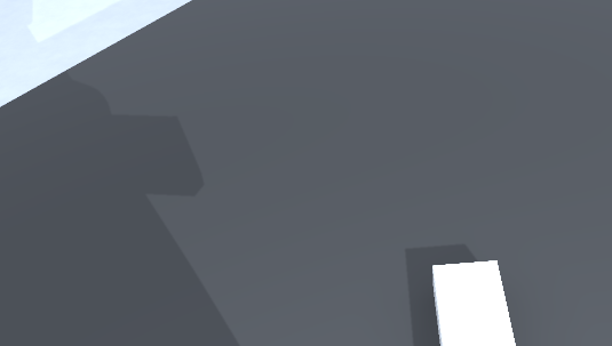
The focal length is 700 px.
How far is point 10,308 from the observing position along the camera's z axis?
15.50 inches

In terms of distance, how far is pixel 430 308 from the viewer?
1.141 feet

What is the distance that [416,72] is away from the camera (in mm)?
520

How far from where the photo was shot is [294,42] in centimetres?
58.1

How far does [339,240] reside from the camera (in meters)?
0.396

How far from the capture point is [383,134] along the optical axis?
46.7 centimetres

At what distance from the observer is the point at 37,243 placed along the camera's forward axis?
0.432 meters

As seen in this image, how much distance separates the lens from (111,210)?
1.464 ft

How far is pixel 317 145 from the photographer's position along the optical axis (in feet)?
1.535
